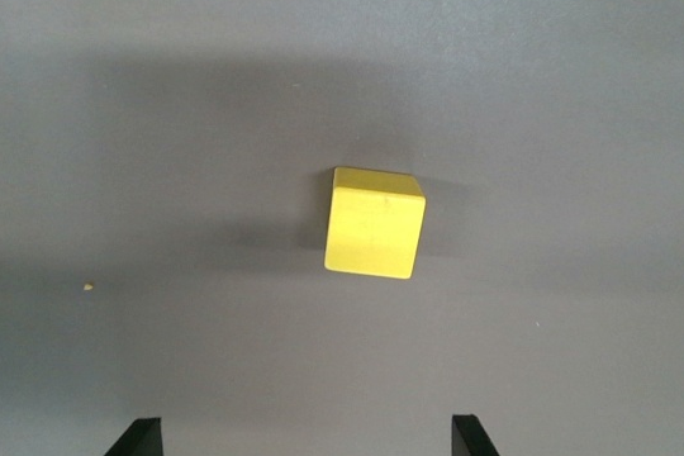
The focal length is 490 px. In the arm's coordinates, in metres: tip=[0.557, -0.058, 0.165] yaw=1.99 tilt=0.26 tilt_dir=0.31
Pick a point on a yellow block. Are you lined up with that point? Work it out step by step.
Yellow block: at (378, 207)
Spot straight below the gripper: (327, 244)
Offset right in the image ~ 0.030 m
Offset up in the image ~ 0.039 m
Image right, in the arm's axes = (cos(yaw), sin(yaw)) = (cos(1.99), sin(1.99)) = (-0.407, 0.913)
Image up, in the arm's axes = (-sin(yaw), cos(yaw)) = (-0.913, -0.407)
Move = offset right * image right + offset up * image up = 0.030 * (-0.407, 0.913) + 0.039 * (-0.913, -0.407) = (-0.048, 0.012) m
New position = tip + move = (0.557, -0.058) + (-0.048, 0.012) = (0.509, -0.046) m
Distance to move = sqrt((-0.048)**2 + 0.012**2) = 0.049 m
Lined up (within 0.02 m)? 0.049 >= 0.02, so no
